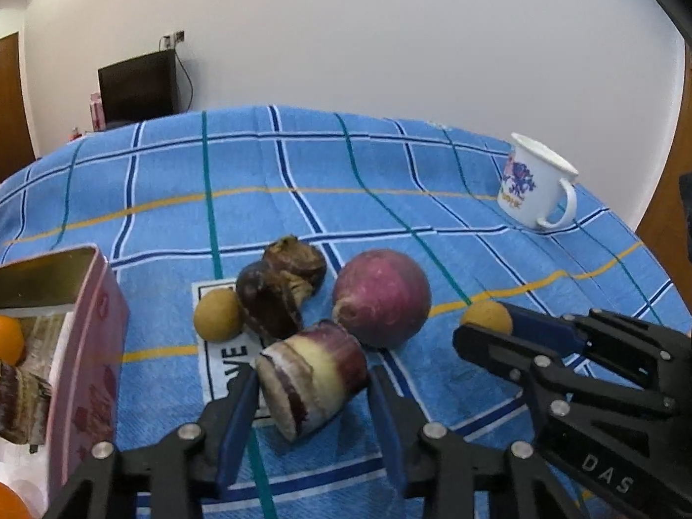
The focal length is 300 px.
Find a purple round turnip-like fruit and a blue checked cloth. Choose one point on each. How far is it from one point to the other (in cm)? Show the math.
Purple round turnip-like fruit: at (383, 291), depth ≈ 13.4 cm
Blue checked cloth: at (346, 183), depth ≈ 29.4 cm
Gap across the image ≈ 11.4 cm
Depth gap = 29.4 - 13.4 = 16.0 cm
Distance = √(gap across the image² + depth gap²) = √(11.4² + 16.0²) = 19.6 cm
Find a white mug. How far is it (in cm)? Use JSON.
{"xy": [536, 177], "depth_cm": 25.4}
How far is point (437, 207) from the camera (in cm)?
28.5
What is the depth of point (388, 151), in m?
0.314
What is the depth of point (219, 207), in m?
0.243
